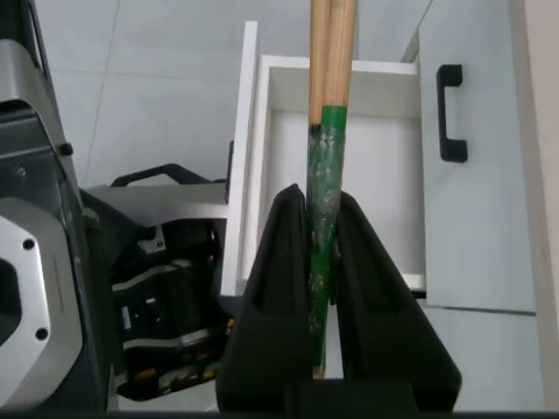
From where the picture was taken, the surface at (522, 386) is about 9.5 inches away.
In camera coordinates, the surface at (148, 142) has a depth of 43.6 inches.
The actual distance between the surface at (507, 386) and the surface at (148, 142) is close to 41.8 inches.
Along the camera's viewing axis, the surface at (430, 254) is 16.9 inches out.
